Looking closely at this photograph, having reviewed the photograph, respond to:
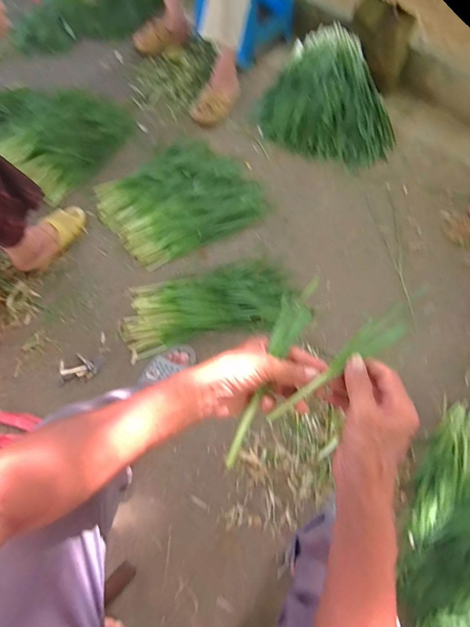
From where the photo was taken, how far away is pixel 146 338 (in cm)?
92.4

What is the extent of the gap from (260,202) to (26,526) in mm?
1017

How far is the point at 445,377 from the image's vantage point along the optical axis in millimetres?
929

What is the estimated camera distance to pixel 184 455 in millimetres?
829

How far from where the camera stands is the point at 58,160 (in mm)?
1101

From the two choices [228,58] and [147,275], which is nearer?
[147,275]

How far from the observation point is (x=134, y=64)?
4.528 feet

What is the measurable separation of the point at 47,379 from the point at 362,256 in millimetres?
958

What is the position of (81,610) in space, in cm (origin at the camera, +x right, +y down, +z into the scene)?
(-17.3, 33.4, 38.7)

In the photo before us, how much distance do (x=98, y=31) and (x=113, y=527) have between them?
6.104 ft

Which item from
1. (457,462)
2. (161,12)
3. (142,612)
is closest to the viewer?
(142,612)

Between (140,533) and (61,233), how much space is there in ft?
2.70

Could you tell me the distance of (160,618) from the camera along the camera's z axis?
70.8cm

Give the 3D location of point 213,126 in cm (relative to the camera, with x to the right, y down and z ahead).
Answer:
(-7.8, -67.9, 124.9)

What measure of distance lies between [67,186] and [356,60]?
1.10 m

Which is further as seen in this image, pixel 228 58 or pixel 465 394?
pixel 228 58

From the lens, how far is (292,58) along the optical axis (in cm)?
129.7

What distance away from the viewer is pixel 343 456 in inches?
13.17

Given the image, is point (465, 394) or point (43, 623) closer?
point (43, 623)

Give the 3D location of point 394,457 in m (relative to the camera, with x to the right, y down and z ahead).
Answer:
(0.144, 0.130, 0.310)

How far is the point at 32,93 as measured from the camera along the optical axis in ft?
4.00

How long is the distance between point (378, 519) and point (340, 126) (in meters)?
1.24

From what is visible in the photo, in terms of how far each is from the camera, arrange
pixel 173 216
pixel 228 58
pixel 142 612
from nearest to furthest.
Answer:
pixel 142 612 < pixel 173 216 < pixel 228 58
